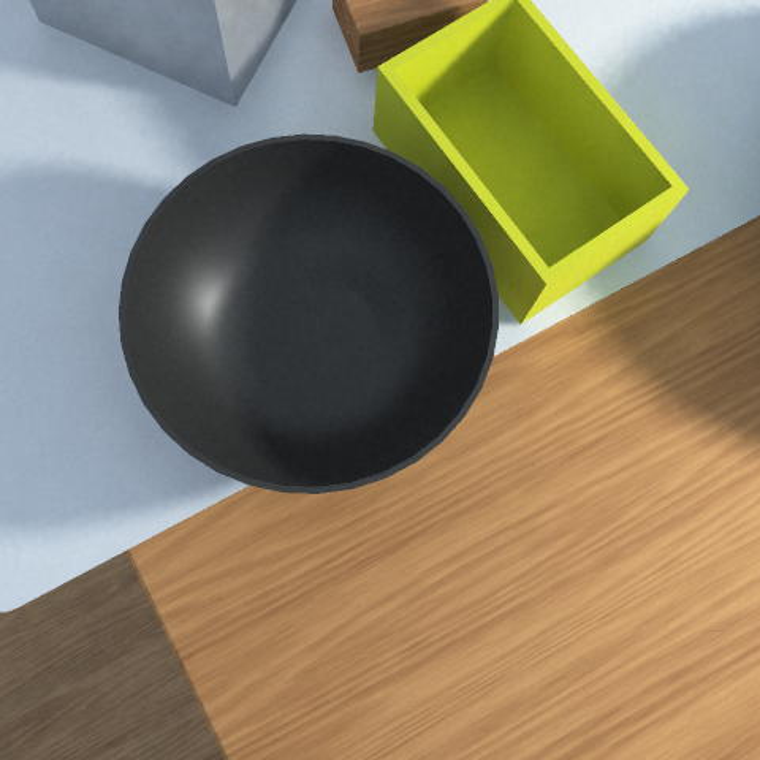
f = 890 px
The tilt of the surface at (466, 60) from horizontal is 90°.
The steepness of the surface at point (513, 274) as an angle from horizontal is 90°.
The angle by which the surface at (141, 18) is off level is 90°.
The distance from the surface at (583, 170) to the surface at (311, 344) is 18.3 centimeters.
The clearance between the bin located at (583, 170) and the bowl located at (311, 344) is 1.1 centimeters.
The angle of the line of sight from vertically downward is 15°.
